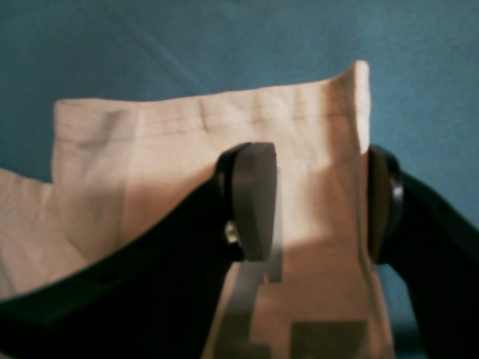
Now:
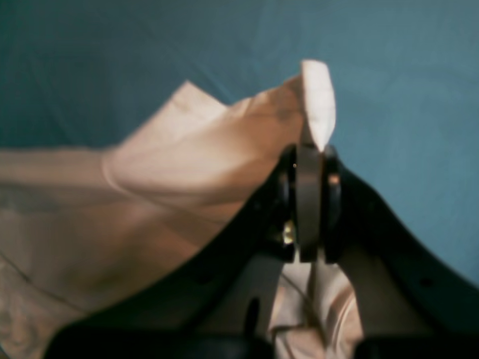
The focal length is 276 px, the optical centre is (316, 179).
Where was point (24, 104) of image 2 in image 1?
out of view
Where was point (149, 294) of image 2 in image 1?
on the gripper
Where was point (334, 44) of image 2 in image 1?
out of view
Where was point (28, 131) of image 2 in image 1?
out of view
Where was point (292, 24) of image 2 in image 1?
out of view
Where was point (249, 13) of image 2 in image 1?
out of view
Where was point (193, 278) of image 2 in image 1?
on the gripper
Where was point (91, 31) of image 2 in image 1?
out of view
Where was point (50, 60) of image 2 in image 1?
out of view
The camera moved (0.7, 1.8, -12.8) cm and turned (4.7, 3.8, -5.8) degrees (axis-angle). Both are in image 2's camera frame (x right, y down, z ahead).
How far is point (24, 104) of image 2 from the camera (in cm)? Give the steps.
Same point in image 1: out of view, so can't triangulate
Depth by eye ≈ 27.2 cm
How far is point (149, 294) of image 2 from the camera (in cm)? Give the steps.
Same point in image 1: it moves with the camera, so can't triangulate
Depth by eye ≈ 5.3 cm
